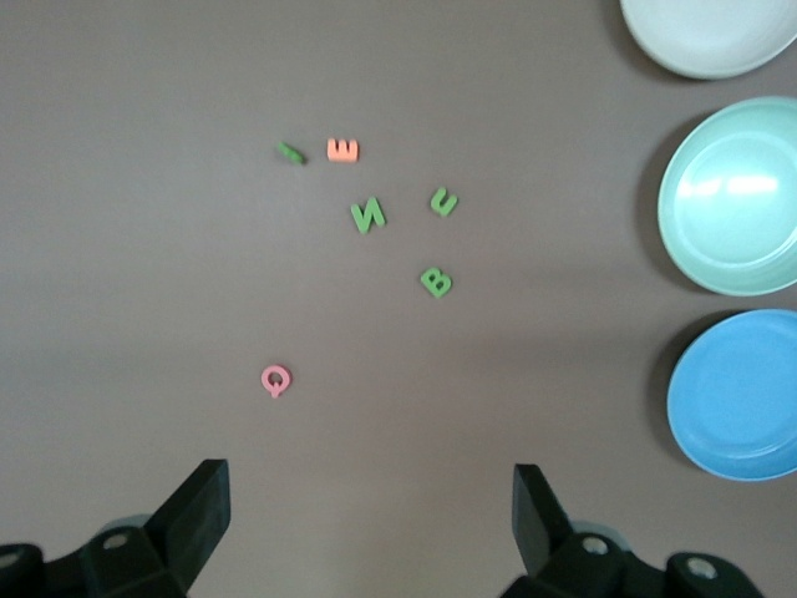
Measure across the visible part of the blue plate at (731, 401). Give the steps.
True size: about 18.9 cm
Edges: (732, 317), (732, 479)
Apparent size = 479 - 317 = 162 px
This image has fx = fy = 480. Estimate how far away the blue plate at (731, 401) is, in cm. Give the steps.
Depth = focal length * true size / apparent size = 480 * 18.9 / 162 = 56.0 cm
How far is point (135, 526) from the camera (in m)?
0.113
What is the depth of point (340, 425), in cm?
57.6
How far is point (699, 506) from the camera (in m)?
0.578
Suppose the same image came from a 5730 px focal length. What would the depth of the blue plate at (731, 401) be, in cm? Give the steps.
Depth = focal length * true size / apparent size = 5730 * 18.9 / 162 = 668.5 cm
